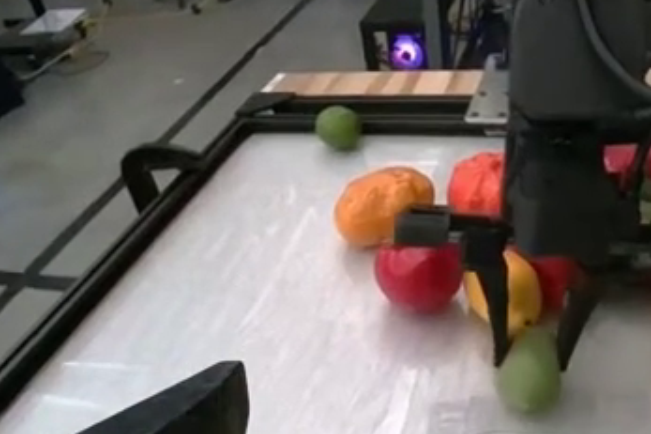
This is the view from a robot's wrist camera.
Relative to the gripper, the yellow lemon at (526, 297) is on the right.
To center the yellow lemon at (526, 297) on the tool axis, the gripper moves 7.4 cm to the right and 9.2 cm down.
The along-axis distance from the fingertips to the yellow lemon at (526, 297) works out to 28.8 cm.
